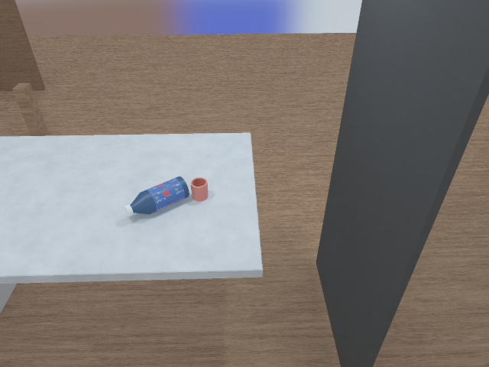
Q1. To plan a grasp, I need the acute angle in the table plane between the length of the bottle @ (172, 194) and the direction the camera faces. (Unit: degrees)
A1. 52°

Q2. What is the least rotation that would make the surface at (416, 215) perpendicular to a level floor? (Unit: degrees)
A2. 0°

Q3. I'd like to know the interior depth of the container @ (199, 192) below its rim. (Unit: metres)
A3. 0.050 m

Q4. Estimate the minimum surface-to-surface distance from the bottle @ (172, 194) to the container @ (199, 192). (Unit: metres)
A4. 0.010 m

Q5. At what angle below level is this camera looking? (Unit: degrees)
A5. 37°

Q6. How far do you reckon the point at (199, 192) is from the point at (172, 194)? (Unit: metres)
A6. 0.077 m

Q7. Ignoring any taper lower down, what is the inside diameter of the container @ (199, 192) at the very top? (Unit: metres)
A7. 0.040 m

